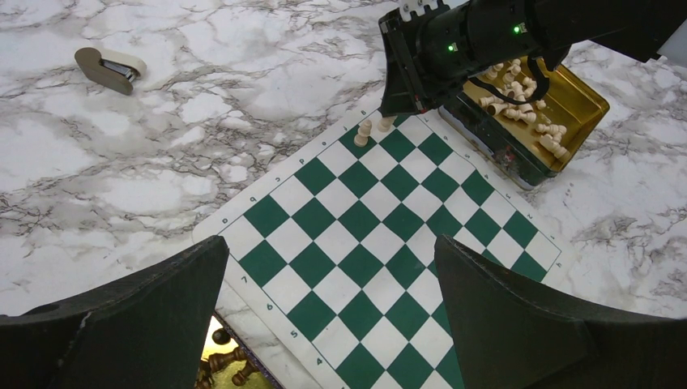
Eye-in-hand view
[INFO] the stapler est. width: 4.2cm
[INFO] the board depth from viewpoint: 39.3cm
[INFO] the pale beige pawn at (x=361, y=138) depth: 43.2cm
